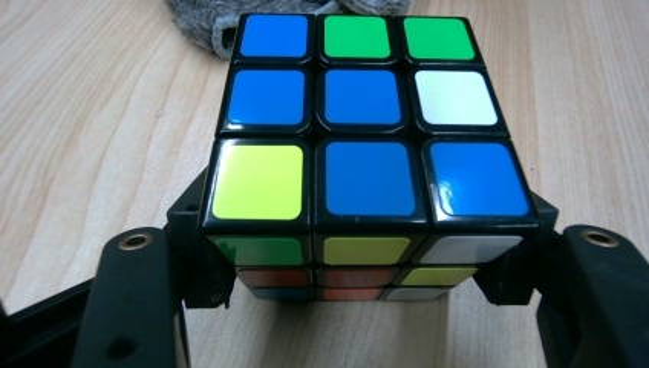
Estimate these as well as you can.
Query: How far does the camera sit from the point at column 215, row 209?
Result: 54 mm
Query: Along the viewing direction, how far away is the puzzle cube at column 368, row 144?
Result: 61 mm
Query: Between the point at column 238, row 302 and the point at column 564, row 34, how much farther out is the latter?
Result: 64 mm
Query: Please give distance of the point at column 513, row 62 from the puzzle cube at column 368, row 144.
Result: 133 mm
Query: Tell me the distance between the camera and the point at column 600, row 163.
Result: 126 mm
